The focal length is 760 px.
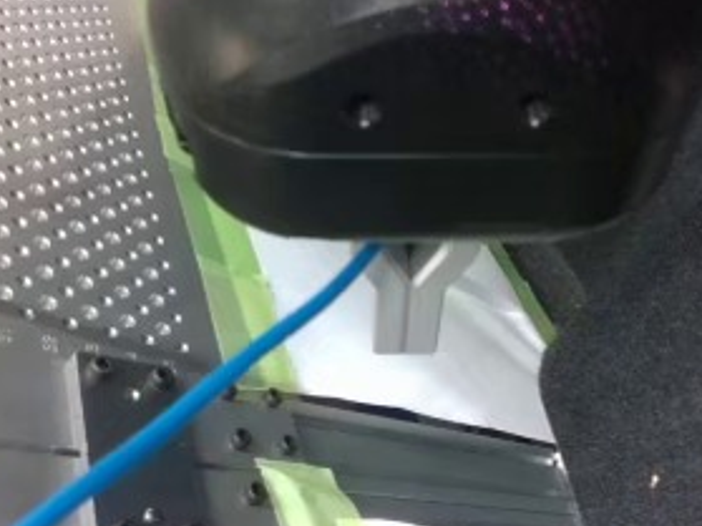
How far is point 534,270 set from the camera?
90.6cm

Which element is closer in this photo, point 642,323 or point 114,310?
point 114,310

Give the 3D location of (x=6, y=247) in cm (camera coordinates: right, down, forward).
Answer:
(-16.2, -0.7, 36.0)

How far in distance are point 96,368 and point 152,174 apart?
0.186 m

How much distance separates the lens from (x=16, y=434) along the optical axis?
296 mm

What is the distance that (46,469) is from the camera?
0.294 metres

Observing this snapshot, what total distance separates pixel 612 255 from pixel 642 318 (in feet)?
0.757

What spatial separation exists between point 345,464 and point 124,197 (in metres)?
0.201

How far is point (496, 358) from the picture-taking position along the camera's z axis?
0.665m

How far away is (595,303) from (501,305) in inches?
3.96

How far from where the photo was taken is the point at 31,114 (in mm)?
447

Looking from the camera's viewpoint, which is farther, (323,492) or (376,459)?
(376,459)

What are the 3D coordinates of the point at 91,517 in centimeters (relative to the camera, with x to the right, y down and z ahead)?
(-9.9, 9.7, 28.8)

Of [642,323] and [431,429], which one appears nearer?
[431,429]

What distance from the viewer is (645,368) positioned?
0.611m

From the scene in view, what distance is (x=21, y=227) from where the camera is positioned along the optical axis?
1.246ft

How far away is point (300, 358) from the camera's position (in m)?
0.456
